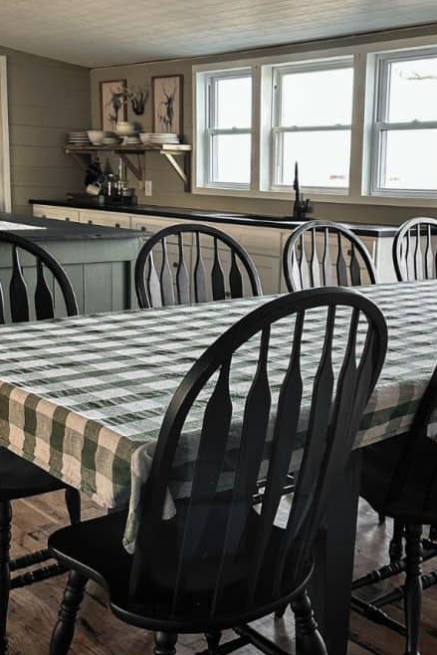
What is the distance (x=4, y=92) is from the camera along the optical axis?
272 inches

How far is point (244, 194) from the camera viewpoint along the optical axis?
593 centimetres

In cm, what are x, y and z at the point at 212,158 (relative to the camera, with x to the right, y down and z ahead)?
(-4, -123, 630)

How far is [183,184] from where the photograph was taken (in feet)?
21.3

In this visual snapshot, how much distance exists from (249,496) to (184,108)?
17.3ft

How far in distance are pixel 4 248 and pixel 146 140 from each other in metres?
3.01

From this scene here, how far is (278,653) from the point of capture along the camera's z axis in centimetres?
173

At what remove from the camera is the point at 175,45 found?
5.95 m

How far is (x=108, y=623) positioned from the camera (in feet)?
7.24

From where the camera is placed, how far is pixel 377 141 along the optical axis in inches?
199

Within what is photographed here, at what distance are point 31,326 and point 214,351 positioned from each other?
3.40ft

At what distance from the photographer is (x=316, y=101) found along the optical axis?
17.9 feet

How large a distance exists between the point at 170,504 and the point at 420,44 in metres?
3.94

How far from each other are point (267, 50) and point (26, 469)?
4.22 m

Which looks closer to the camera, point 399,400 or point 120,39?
point 399,400

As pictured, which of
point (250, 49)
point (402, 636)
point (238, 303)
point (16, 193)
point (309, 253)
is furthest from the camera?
point (16, 193)

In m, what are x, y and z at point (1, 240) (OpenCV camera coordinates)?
(-0.59, -0.24, 2.40)

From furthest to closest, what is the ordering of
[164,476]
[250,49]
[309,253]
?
[250,49]
[309,253]
[164,476]

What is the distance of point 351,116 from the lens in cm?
510

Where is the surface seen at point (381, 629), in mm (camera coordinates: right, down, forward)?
(424, 786, 2201)

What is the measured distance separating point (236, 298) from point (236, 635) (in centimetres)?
112

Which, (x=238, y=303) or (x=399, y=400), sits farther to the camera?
(x=238, y=303)

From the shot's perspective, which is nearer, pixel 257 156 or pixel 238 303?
pixel 238 303
